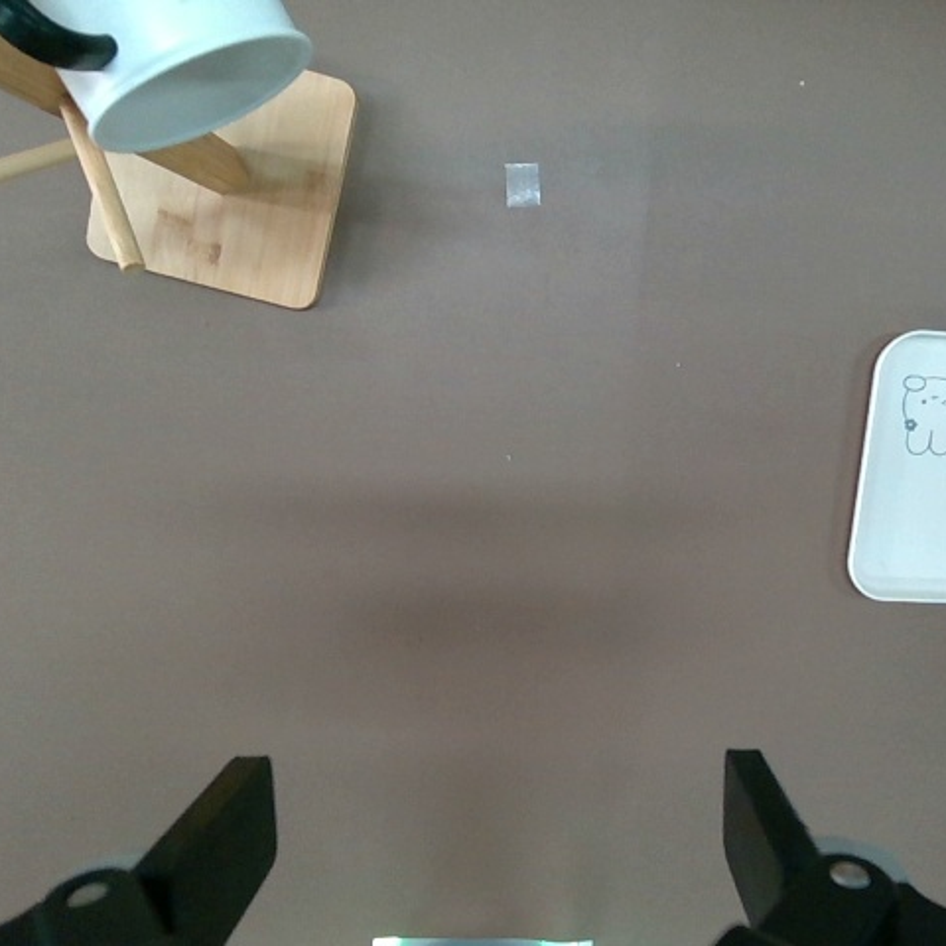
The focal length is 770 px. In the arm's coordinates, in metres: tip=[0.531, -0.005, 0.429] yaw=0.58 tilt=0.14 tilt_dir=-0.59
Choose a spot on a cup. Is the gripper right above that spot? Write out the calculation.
Cup: at (172, 48)
Spot straight below the gripper: (507, 444)
Gap right in the picture ~ -0.111 m
Gap up in the picture ~ 0.191 m
Picture right, in the arm's axes = (cos(yaw), sin(yaw)) = (cos(0.58), sin(0.58)) = (0.836, 0.548)
Picture up, in the arm's axes = (-sin(yaw), cos(yaw)) = (-0.548, 0.836)
Move = gap right * picture right + gap up * picture up = -0.111 * (0.836, 0.548) + 0.191 * (-0.548, 0.836) = (-0.197, 0.099) m
Goal = tip + move = (0.531, -0.005) + (-0.197, 0.099) = (0.334, 0.094) m
Length of the move = sqrt((-0.197)**2 + 0.099**2) = 0.220 m
Lined up (within 0.02 m)? 0.220 >= 0.02, so no
